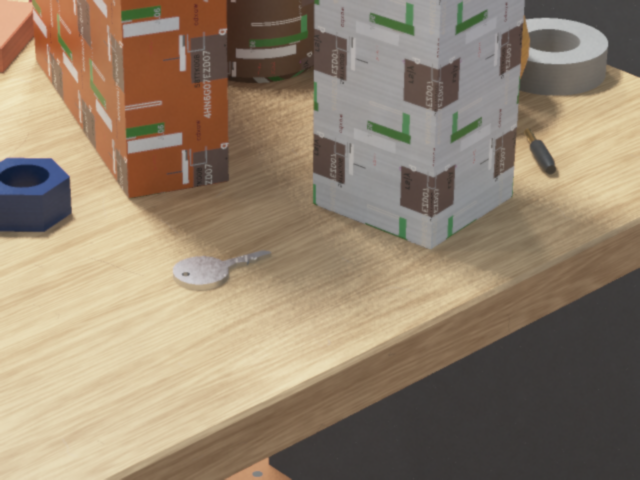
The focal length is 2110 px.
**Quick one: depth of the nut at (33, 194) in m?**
The camera is 1.002 m from the nut at (33, 194).

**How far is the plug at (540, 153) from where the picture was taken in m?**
1.073 m, roughly.

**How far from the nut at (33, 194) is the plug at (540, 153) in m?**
Just about 0.260 m.

